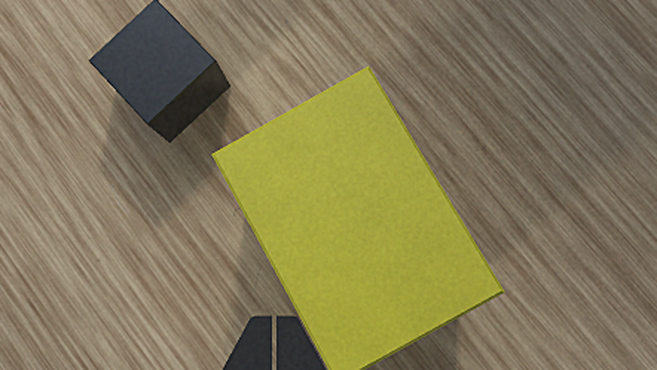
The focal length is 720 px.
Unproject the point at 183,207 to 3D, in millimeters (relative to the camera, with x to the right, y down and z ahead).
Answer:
(-42, 6, 207)

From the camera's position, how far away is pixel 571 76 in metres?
0.210

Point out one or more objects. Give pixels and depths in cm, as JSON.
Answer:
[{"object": "block", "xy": [355, 225], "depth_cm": 14.7}]

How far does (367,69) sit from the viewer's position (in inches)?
5.96

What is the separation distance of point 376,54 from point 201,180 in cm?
6.3

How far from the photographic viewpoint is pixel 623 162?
20.6 centimetres

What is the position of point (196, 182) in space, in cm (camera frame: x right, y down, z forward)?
(-3.9, -0.1, 20.8)

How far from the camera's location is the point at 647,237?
20.3cm

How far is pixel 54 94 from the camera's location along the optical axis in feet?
0.699

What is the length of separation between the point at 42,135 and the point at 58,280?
0.044m

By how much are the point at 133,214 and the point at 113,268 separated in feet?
0.054

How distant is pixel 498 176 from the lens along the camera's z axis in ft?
0.677

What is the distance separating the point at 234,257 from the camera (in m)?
0.205

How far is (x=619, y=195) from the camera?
0.205 metres
